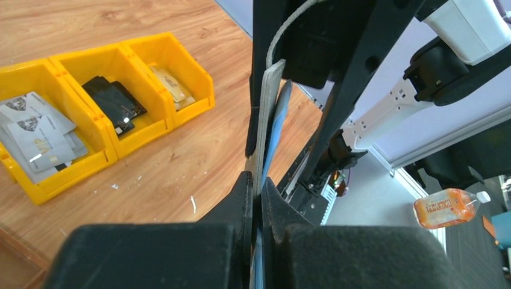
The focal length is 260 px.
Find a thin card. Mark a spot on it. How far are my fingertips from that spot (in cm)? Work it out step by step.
Where the fingertips would meet: at (258, 179), depth ~ 14.9 cm
Thin card: at (47, 150), depth ~ 38.2 cm
Forward = object depth - fingertip depth = 38.2 - 14.9 = 23.3 cm
Right of the fingertips ~ -31.6 cm
Down from the fingertips ~ -1.3 cm
Total distance = sqrt(forward**2 + right**2 + down**2) = sqrt(23.3**2 + (-31.6)**2 + (-1.3)**2) = 39.3 cm
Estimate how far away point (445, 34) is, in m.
0.31
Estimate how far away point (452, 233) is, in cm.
269.3
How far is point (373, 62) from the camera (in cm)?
14.8
